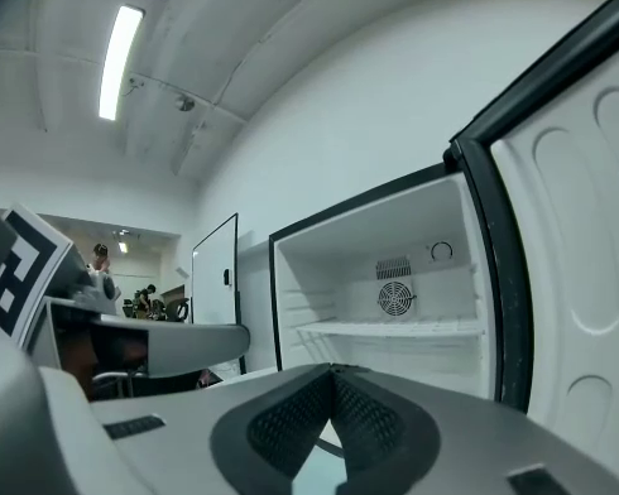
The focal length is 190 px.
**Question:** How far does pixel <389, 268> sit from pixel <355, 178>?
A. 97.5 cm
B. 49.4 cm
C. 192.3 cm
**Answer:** B.

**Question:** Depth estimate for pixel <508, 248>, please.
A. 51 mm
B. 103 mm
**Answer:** B.

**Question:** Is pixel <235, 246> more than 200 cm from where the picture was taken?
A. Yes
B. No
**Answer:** B.

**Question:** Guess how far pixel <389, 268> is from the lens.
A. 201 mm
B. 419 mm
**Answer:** B.

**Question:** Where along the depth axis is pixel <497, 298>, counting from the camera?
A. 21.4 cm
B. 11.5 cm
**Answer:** B.

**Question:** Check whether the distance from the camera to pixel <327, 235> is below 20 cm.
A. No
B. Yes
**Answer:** A.

